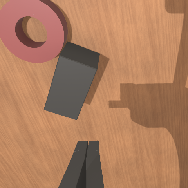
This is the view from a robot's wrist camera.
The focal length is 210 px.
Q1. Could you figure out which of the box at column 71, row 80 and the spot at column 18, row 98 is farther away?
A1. The spot at column 18, row 98

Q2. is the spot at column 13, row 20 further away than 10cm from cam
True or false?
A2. True

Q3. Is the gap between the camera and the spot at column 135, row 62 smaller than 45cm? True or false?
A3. True

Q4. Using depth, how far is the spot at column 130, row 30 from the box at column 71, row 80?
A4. 8.4cm

